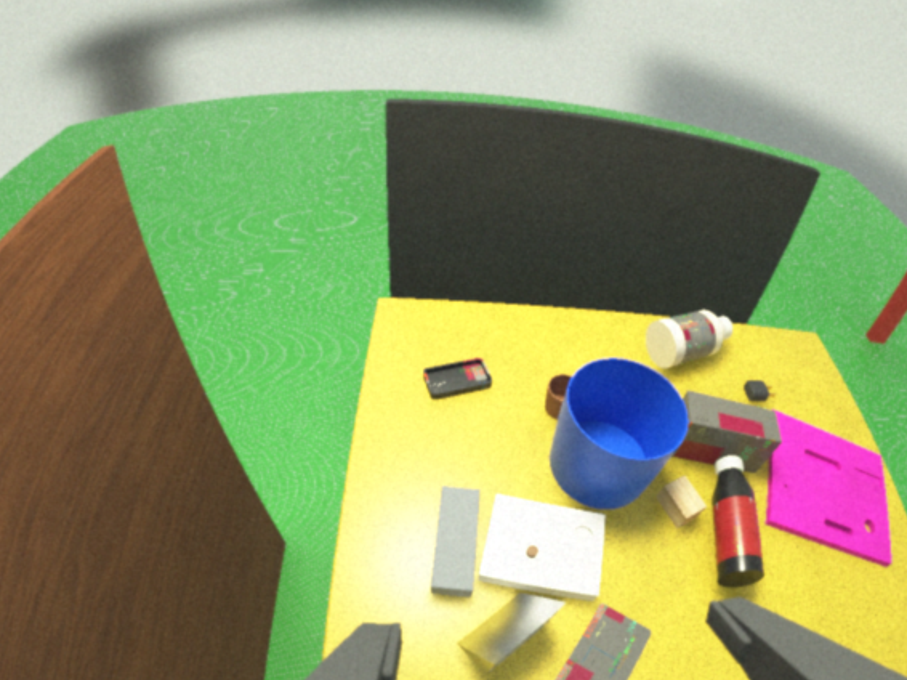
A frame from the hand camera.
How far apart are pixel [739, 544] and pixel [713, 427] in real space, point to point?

~12 cm.

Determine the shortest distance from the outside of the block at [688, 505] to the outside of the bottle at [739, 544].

~1 cm.

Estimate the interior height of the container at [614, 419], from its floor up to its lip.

~9 cm.

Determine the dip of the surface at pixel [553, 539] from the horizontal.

~0°.

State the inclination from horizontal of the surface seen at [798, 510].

~0°.

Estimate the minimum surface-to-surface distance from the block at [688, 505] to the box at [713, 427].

~4 cm.

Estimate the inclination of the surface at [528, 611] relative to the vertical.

~31°.

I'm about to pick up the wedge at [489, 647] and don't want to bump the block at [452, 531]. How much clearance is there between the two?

~2 cm.

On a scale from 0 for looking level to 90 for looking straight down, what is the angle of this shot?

~44°.

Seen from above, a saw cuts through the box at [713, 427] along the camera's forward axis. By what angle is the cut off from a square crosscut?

~14°.

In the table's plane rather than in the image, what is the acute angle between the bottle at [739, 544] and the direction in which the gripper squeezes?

~78°.

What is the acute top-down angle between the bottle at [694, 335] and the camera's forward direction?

~67°.

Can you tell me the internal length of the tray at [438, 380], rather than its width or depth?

~6 cm.

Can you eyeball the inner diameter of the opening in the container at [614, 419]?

~11 cm.

